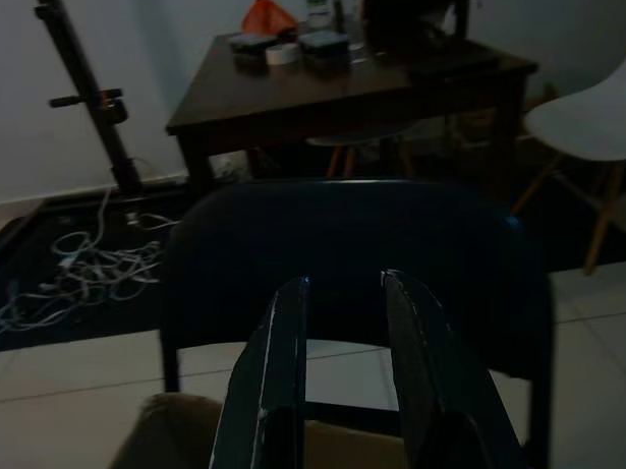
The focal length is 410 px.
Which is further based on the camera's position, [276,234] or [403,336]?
[276,234]

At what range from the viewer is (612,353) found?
98.2 cm

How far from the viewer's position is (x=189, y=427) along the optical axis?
444 mm

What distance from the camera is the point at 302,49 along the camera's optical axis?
39.88 inches

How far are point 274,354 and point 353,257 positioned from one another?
1.162ft

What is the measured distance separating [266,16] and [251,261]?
1.113m

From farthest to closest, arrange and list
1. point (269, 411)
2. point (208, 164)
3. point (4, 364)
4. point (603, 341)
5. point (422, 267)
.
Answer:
1. point (4, 364)
2. point (603, 341)
3. point (208, 164)
4. point (422, 267)
5. point (269, 411)

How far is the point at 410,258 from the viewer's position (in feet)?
1.355

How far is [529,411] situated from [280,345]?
16.18 inches

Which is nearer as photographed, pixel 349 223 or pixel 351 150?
pixel 349 223

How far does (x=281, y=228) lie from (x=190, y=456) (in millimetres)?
273

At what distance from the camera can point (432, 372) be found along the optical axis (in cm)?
7.3

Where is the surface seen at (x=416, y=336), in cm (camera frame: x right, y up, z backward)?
(2.0, -2.0, -8.2)

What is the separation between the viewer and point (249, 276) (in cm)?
45.4

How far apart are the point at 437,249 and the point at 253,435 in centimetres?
36.5

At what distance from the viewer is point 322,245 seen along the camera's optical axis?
0.433 meters

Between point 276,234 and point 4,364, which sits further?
point 4,364

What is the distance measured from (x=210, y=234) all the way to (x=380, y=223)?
18.1 centimetres

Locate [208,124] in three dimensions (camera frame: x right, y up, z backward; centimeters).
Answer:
(-19.2, 20.1, -76.5)

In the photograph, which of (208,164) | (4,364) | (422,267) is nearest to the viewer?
(422,267)

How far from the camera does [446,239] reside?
0.401m

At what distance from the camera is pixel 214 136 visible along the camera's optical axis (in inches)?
30.59

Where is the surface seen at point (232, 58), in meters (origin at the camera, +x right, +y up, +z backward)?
(-0.217, 0.474, -1.124)
